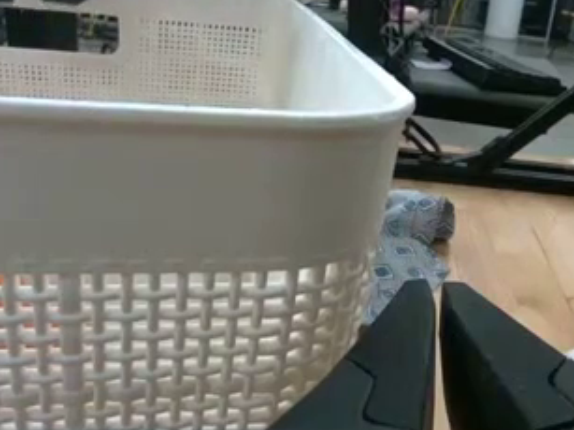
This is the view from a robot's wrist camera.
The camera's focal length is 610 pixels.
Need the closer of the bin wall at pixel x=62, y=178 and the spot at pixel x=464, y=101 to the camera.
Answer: the bin wall at pixel x=62, y=178
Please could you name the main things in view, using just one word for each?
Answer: Basket, cloth, gripper, keyboard
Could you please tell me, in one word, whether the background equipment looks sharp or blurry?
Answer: Blurry
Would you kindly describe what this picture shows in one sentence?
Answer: A large white plastic basket with a woven pattern stands in front of a patterned blue-grey cloth on a wooden surface, with dark gripper fingers at the lower right and a keyboard and other equipment in the background.
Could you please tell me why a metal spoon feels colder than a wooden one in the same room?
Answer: Metal conducts heat away from your hand faster than wood does.
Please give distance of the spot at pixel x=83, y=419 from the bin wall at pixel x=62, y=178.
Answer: 0.05 metres
